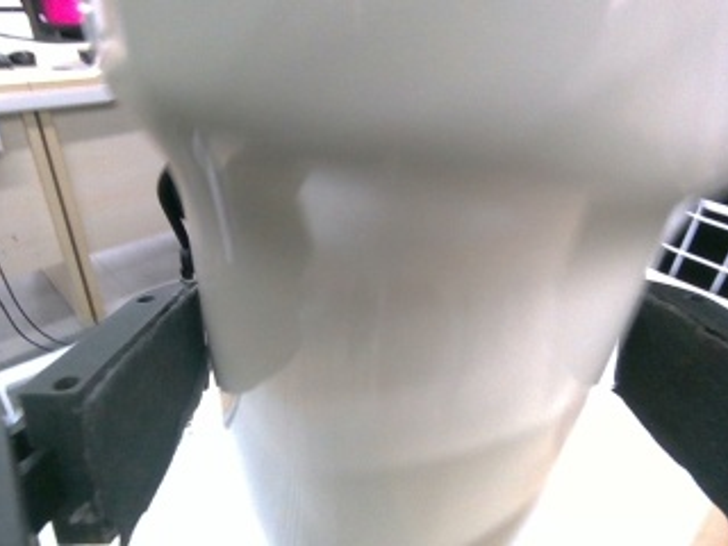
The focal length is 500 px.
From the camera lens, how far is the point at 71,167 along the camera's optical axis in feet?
4.223

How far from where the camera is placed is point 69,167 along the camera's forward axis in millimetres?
1284

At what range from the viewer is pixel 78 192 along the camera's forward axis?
1.326 m

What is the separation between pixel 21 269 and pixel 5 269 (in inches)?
1.42

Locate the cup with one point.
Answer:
(417, 342)

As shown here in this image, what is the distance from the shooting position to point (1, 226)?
4.083 ft

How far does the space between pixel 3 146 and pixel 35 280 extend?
38.1cm

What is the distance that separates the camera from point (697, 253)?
0.322m

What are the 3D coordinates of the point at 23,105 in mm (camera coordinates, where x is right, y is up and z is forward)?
(-796, 392, 1148)

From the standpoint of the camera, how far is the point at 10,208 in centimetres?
123.7

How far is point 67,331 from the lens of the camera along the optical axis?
147.8 cm

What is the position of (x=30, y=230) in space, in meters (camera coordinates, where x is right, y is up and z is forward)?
(-0.880, 0.111, 1.297)

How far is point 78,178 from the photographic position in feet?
4.300
